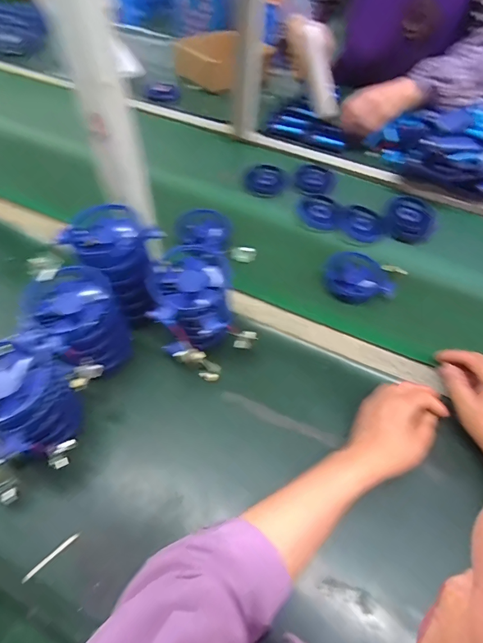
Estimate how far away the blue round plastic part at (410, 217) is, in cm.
70.1
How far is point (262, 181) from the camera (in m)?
0.749
